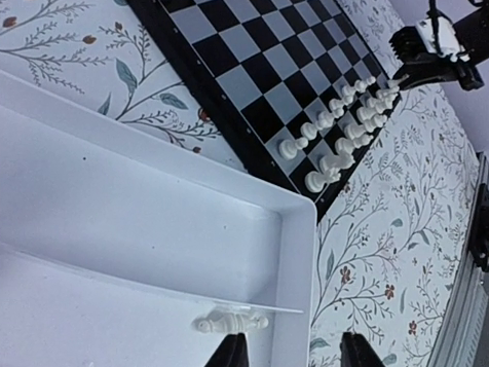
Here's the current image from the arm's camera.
Which side of the fingers is the white compartmented tray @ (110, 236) on, and how far over in metres? Return JSON. Positive means left. -> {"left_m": 0.108}
Say the move that gets the fingers lined up with the board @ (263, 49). In metres, please. Return JSON. Count left and up as positive. -> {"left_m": 0.029, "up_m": 0.056}
0.5 metres forward along the gripper axis — would that still leave it short of the board? Return JSON. -> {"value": false}
how much further does the gripper need to advance to be level with the white compartmented tray
In metres, please. Return JSON. -> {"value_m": 0.086}
